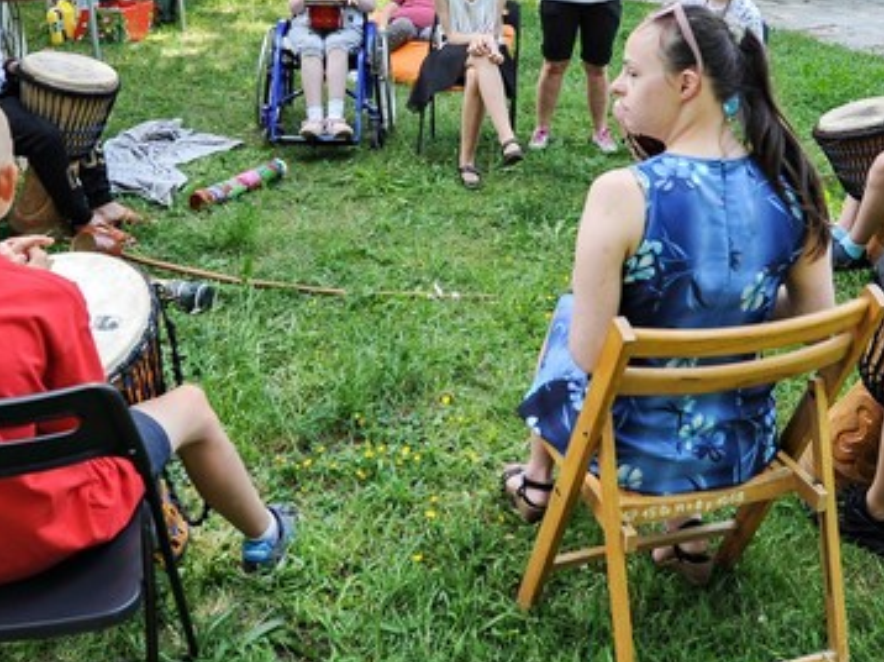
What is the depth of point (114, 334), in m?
2.549
